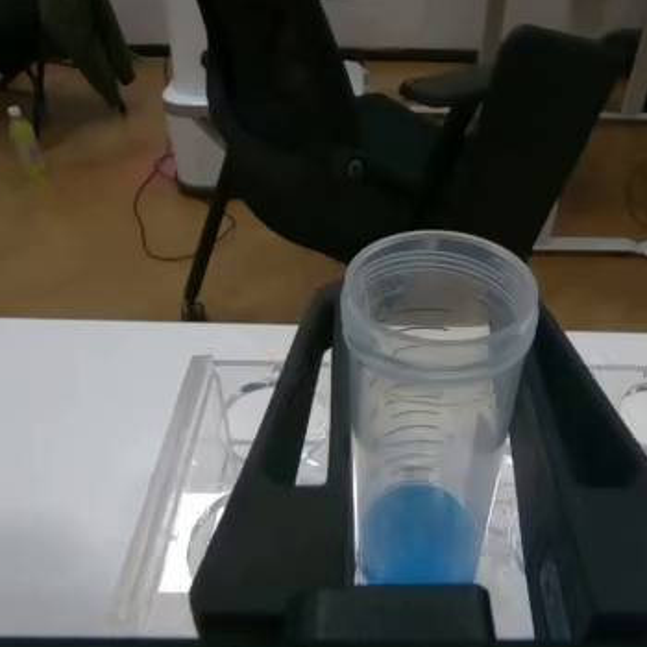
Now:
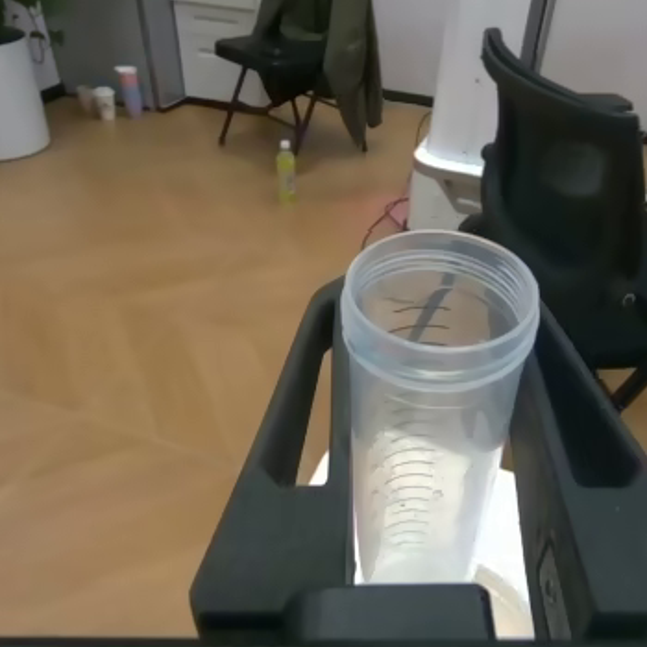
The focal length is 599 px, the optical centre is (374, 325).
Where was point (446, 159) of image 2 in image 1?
[198, 96]
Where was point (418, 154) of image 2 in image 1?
[167, 95]
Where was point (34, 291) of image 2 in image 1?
out of view
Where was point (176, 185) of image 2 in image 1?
out of view
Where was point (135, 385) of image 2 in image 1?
out of view
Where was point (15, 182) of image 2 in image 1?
out of view
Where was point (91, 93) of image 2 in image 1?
out of view
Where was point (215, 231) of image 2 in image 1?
out of view
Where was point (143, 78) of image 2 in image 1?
out of view
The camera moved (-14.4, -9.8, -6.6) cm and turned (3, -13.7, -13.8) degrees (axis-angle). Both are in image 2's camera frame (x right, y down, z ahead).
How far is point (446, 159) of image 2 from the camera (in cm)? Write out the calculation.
Same point in image 1: (198, 96)
Lens distortion: small
With the camera's turn undone = (198, 96) rotated by (-3, 13.7, 13.8) degrees = (399, 120)
Parallax in x = 399 - 446 = -47 px
Pixels from centre = 399 - 374 = 25 px
Depth = (focal length * move right - pixels from centre * move ahead) / parallax = (599 * (-14.4) - 25 * (-6.6)) / (-47) = (-8625.6 - (-165)) / (-47) = -8460.6 / (-47) = 180.0 cm
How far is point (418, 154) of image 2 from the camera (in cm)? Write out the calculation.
Same point in image 1: (167, 95)
Lens distortion: small
With the camera's turn undone = (167, 95) rotated by (-3, 13.7, 13.8) degrees = (371, 115)
Parallax in x = 371 - 418 = -47 px
Pixels from centre = 371 - 374 = -3 px
Depth = (focal length * move right - pixels from centre * move ahead) / parallax = (599 * (-14.4) - (-3) * (-6.6)) / (-47) = (-8625.6 - 19.8) / (-47) = -8645.4 / (-47) = 183.9 cm
